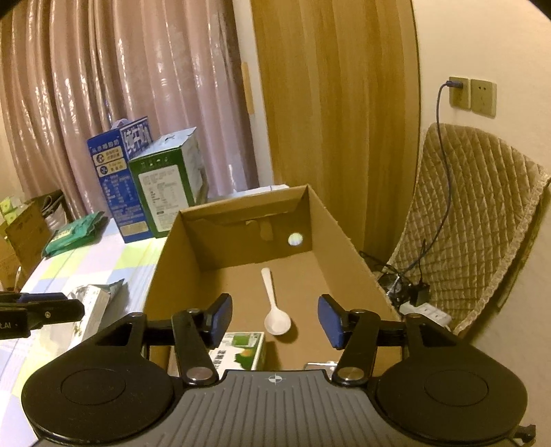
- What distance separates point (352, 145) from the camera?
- around 70.4cm
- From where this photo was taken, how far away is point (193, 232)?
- around 40.5cm
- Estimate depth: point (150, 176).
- around 49.2cm
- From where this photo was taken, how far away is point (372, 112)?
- around 65.5cm
